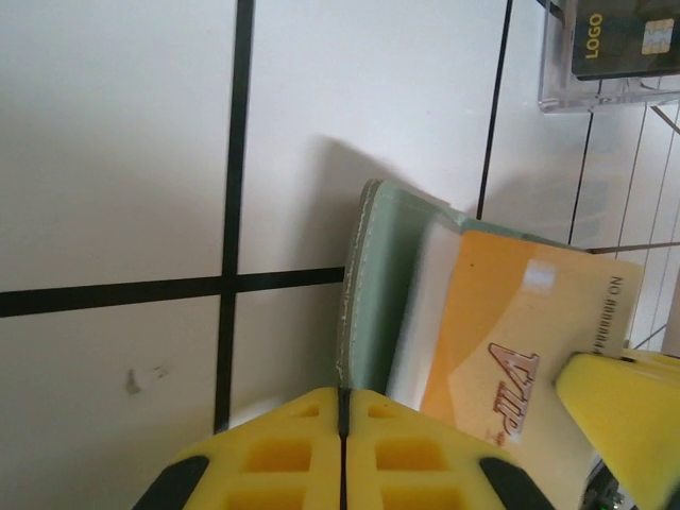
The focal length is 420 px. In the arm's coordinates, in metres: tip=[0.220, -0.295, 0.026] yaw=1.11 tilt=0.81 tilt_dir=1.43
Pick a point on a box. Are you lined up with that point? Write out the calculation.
Box: pixel (595, 64)
Spot straight below the gripper: (294, 381)
Offset right in the image ≈ 0.134 m
Offset up in the image ≈ 0.091 m
Image right, in the arm's axes = (cos(yaw), sin(yaw)) = (cos(1.11), sin(1.11)) = (0.445, 0.896)
Image up, in the arm's axes = (-sin(yaw), cos(yaw)) = (-0.896, 0.445)
Move = offset right × image right + offset up × image up = 0.134 × (0.445, 0.896) + 0.091 × (-0.896, 0.445) = (-0.022, 0.161) m
Target = tip + move = (0.220, -0.295) + (-0.022, 0.161) = (0.198, -0.134) m
Distance to move = √((-0.022)² + 0.161²) = 0.162 m
Lined up (within 0.02 m)? 0.162 ≥ 0.02, so no
